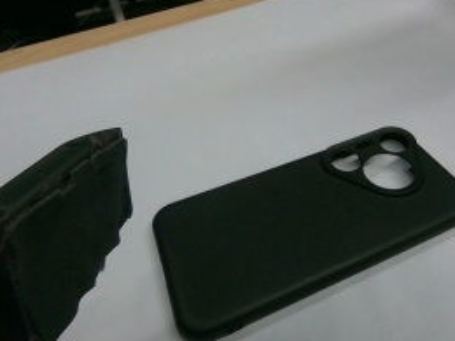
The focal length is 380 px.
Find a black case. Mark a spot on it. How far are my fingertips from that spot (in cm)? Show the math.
Where the fingertips would meet: pixel (312, 156), depth ≈ 11.4 cm
Black case: pixel (303, 228), depth ≈ 19.3 cm
Ahead = object depth − fingertip depth = 19.3 − 11.4 = 7.9 cm
Right of the fingertips ≈ 0.2 cm
Down from the fingertips ≈ 4.2 cm
Straight-line distance = √(ahead² + right² + down²) = √(7.9² + 0.2² + 4.2²) = 8.9 cm
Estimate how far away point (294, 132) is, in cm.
26.7
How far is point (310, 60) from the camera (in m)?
0.341
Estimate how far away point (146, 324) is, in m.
0.169
